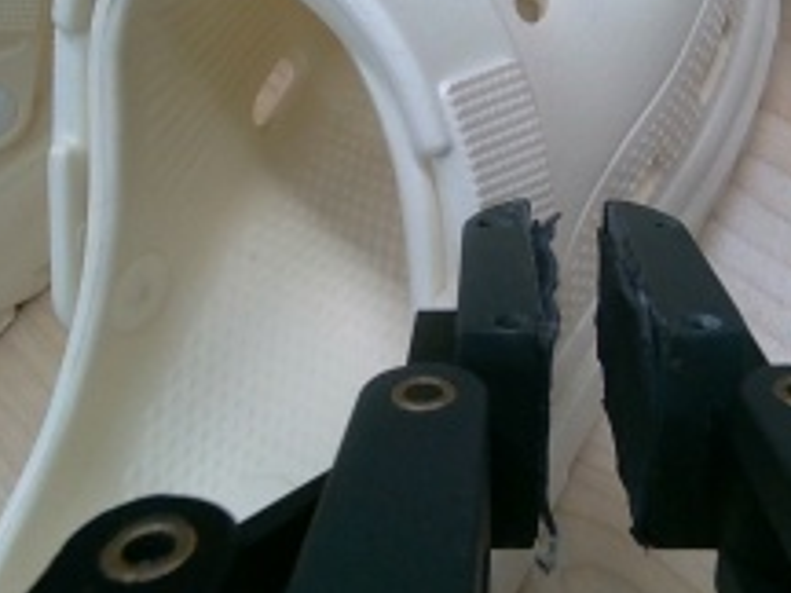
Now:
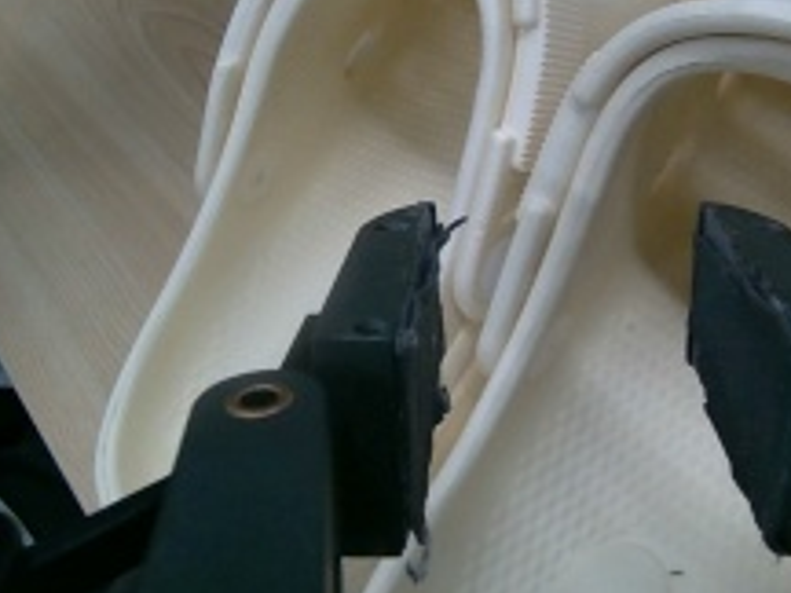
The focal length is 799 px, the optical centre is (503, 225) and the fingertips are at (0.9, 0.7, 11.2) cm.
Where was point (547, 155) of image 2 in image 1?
[62, 89]
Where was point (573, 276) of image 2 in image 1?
[128, 212]
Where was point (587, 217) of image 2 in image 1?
[115, 148]
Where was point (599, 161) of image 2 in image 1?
[104, 86]
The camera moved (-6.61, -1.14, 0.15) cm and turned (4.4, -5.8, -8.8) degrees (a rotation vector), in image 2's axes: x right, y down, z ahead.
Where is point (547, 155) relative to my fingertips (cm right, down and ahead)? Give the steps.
Match in image 1: (62, 89)
Lens distortion: small
With the camera's turn undone = (62, 89) rotated by (-4.4, 5.8, 8.8) degrees = (186, 100)
Disparity in x = 186 − 547 = -361 px
Pixels from centre = 186 − 503 = -317 px
Depth = (focal length × move right − pixels from centre × move ahead) ÷ disparity = (799 × (-6.61) − (-317) × 0.15) ÷ (-361) = (-5281.39 − (-47.55)) ÷ (-361) = -5233.84 ÷ (-361) = 14.5 cm
Right of the camera = (x − centre x) × depth ÷ focal length = (547 − 503) × 14.5 ÷ 799 = 0.8 cm
Down from the camera = (y − centre y) × depth ÷ focal length = (155 − 225) × 14.5 ÷ 799 = -1.3 cm
From the fingertips = (right, down, depth) − fingertips = (0.8, -1.3, 14.5) − (0.9, 0.7, 11.2) = (-0.1, -2.0, 3.3) cm
Between the fingers? no
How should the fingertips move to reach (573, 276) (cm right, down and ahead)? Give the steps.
Match in image 1: (128, 212)
Lens distortion: small
With the camera's turn undone = (128, 212) rotated by (-4.4, 5.8, 8.8) degrees = (224, 224)
Disparity in x = 224 − 573 = -349 px
Pixels from centre = 224 − 503 = -279 px
Depth = (focal length × move right − pixels from centre × move ahead) ÷ disparity = (799 × (-6.61) − (-279) × 0.15) ÷ (-349) = (-5281.39 − (-41.85)) ÷ (-349) = -5239.54 ÷ (-349) = 15.0 cm
Right of the camera = (x − centre x) × depth ÷ focal length = (573 − 503) × 15.0 ÷ 799 = 1.3 cm
Down from the camera = (y − centre y) × depth ÷ focal length = (276 − 225) × 15.0 ÷ 799 = 1.0 cm
From the fingertips = (right, down, depth) − fingertips = (1.3, 1.0, 15.0) − (0.9, 0.7, 11.2) = (0.4, 0.3, 3.8) cm
Between the fingers? no
